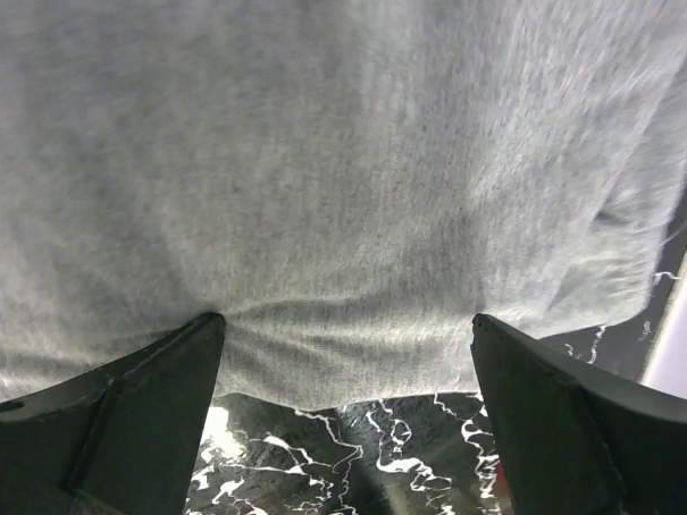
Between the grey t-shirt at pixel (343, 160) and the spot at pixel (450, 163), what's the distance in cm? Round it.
I'd say 4 cm.
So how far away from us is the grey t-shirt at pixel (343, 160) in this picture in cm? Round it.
Roughly 13 cm.
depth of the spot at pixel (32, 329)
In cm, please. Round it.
13 cm or so.
